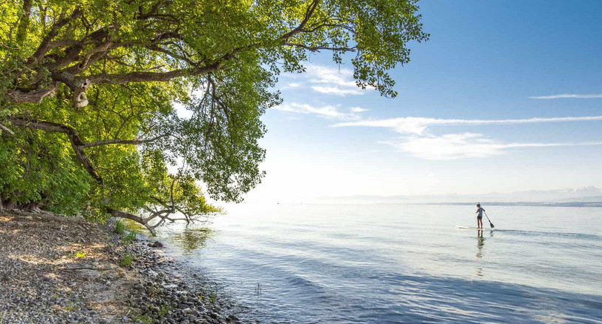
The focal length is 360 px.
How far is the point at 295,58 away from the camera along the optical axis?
12.6 metres

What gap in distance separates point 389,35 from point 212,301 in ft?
33.7

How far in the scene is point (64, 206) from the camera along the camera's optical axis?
51.9 ft

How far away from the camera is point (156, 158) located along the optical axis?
1499 cm

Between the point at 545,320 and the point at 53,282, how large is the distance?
588 inches

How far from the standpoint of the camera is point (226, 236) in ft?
106

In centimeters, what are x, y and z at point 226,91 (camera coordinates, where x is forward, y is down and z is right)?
(1509, -302, -323)

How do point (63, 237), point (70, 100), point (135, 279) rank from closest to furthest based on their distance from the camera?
point (135, 279) → point (70, 100) → point (63, 237)

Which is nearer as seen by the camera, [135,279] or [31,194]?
[135,279]

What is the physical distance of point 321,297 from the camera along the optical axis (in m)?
13.8

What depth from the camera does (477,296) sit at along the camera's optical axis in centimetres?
1502

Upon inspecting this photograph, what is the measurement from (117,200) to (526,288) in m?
17.9

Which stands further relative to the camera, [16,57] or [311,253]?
[311,253]

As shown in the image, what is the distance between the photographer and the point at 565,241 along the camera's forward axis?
3387cm

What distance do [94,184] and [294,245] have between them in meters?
16.5

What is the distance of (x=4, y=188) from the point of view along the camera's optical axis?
19.4m

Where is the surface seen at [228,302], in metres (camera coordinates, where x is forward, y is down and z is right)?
(12.07, 4.65, -2.46)

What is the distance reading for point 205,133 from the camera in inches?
596

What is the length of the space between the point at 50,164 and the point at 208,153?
651 centimetres

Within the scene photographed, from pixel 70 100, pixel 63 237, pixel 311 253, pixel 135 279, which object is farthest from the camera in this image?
pixel 311 253

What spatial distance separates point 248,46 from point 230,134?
482 centimetres

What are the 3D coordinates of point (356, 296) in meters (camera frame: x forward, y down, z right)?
(14.24, 5.13, 2.03)

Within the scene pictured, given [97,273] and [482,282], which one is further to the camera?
[482,282]
